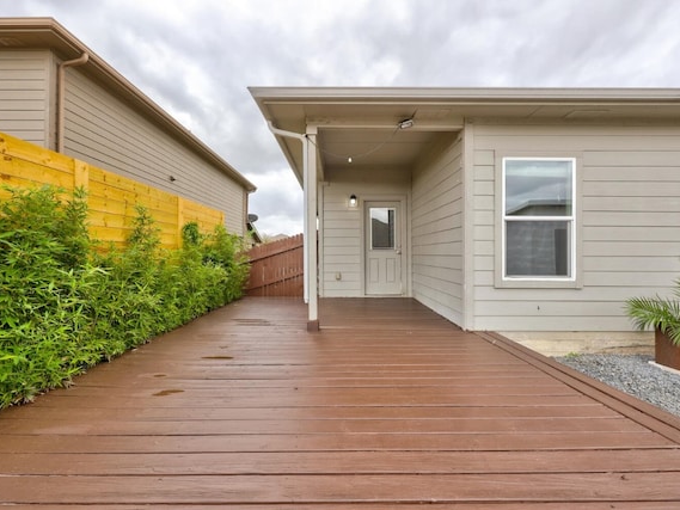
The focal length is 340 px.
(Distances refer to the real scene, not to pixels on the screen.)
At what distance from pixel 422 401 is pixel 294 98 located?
298cm

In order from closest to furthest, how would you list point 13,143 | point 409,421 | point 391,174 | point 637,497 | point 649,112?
point 637,497, point 409,421, point 13,143, point 649,112, point 391,174

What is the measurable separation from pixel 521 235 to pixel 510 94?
4.94 feet

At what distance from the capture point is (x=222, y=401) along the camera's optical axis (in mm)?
2014

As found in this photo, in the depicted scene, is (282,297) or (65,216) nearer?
(65,216)

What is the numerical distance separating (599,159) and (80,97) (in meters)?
6.82

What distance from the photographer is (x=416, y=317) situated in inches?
184

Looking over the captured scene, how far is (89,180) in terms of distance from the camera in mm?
2804

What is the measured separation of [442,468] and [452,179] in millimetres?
3590

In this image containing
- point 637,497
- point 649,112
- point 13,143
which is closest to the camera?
point 637,497

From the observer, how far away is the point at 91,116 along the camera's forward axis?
5.00 m

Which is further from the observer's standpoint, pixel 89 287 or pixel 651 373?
pixel 651 373

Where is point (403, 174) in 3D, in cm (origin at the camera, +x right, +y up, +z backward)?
(124, 157, -663)

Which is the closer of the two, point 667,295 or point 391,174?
point 667,295

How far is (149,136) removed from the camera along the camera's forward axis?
6704mm

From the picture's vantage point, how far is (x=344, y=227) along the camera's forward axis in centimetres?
661

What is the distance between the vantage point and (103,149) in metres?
5.29

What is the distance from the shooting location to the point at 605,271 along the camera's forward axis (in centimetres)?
384

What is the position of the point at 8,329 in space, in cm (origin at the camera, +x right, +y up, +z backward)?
(-195, -44, -196)

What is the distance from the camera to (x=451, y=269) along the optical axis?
4.36 metres

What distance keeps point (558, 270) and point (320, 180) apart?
4.23 meters

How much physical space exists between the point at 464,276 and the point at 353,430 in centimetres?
267

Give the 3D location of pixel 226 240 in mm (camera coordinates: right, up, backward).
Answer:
(-2057, 259, -6055)
